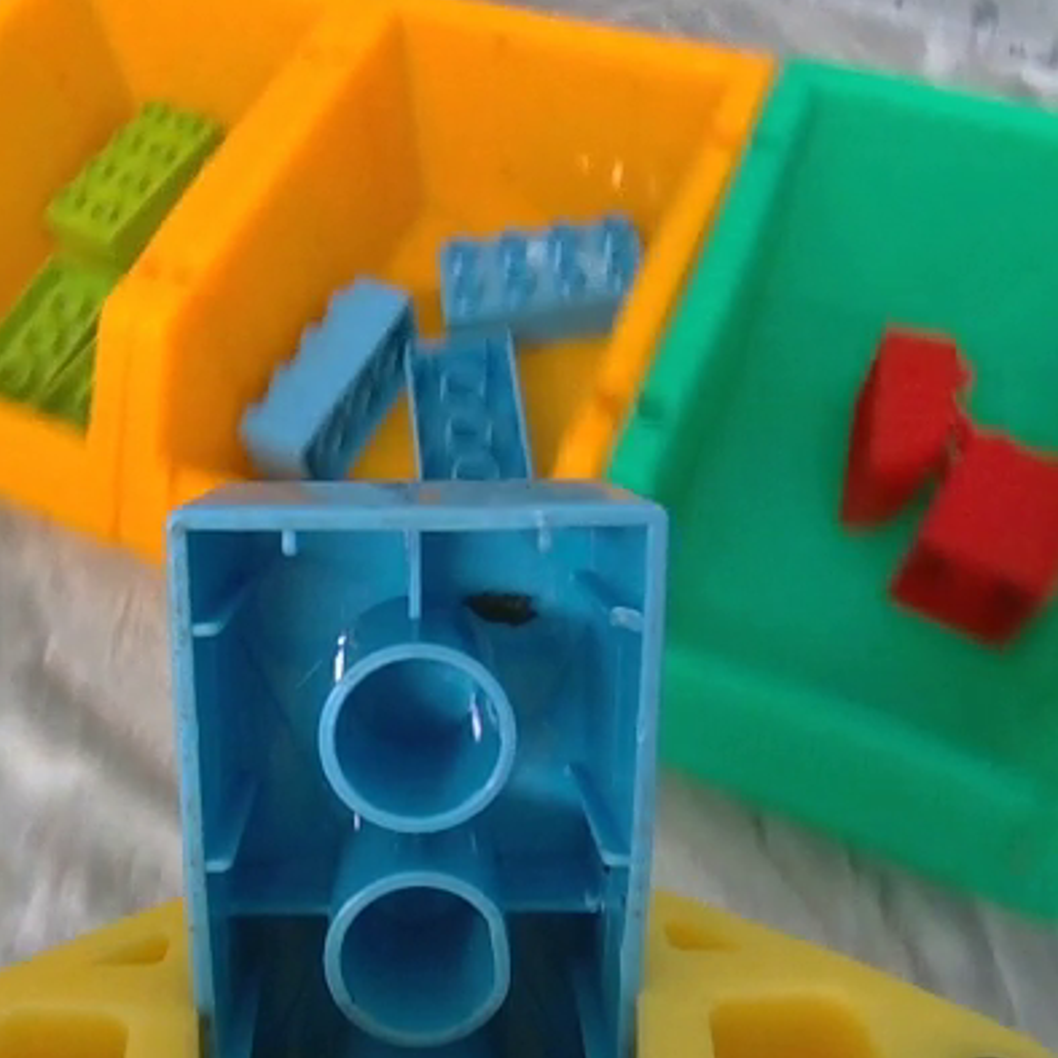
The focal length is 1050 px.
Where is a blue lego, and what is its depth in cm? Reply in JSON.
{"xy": [417, 661], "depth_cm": 7.6}
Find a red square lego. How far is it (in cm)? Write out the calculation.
Location: (997, 541)
Edge pixels: (956, 626), (1038, 454)
Apparent size = sqrt((1038 - 956)**2 + (626 - 454)**2) = 191 px
True size ~ 4.7 cm
Distance = focal length * true size / apparent size = 1050 * 4.7 / 191 = 25.8 cm
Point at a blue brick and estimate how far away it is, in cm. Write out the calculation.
Location: (554, 283)
Edge pixels: (535, 232), (550, 336)
Apparent size = sqrt((550 - 535)**2 + (336 - 232)**2) = 105 px
True size ~ 3.4 cm
Distance = focal length * true size / apparent size = 1050 * 3.4 / 105 = 34.0 cm
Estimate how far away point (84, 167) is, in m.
0.374
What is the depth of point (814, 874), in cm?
25.2
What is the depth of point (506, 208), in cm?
35.3
